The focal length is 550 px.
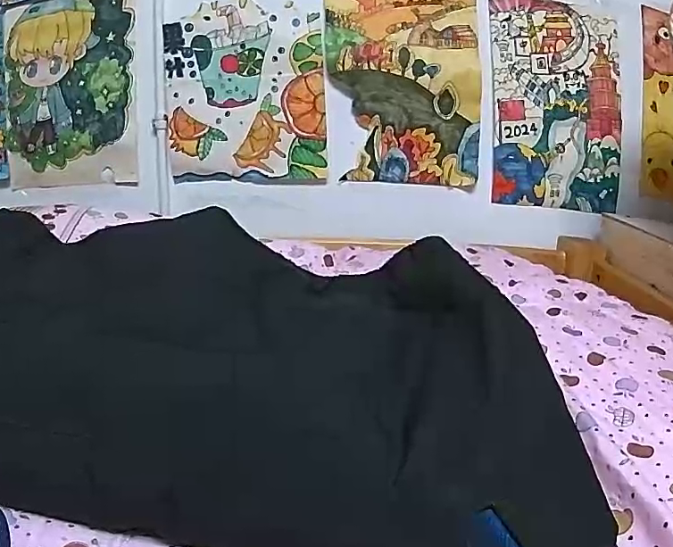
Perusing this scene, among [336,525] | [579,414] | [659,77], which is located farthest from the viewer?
[659,77]

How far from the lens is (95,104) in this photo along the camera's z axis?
0.849 metres

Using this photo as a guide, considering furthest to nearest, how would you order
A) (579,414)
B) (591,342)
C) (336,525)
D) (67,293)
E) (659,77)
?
(659,77) → (591,342) → (579,414) → (67,293) → (336,525)

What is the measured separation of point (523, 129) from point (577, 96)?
12.9 cm

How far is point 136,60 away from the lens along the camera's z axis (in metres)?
0.836

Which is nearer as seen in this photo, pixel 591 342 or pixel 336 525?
pixel 336 525

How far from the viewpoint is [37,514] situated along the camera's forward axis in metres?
0.241

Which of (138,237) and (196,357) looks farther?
(138,237)

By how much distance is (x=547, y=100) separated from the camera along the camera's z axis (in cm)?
87.6

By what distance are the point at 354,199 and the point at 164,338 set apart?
2.175 ft

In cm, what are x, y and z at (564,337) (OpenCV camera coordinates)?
(21.2, 5.2, 47.5)

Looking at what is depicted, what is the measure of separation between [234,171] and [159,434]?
70.3 cm

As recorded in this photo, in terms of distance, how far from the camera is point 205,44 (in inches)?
32.96

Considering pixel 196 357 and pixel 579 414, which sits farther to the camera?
pixel 579 414

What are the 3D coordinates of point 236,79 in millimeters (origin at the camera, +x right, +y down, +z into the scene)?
(-153, -321, 855)

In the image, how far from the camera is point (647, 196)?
36.14 inches

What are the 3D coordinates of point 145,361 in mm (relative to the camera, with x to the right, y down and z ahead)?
(-94, 43, 259)

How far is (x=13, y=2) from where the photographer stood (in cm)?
78.6

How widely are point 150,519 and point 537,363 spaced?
0.774ft

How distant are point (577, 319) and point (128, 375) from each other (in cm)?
43.3

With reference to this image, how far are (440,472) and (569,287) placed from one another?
433mm

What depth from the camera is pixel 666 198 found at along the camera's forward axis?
91.9 cm

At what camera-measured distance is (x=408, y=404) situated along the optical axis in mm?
287
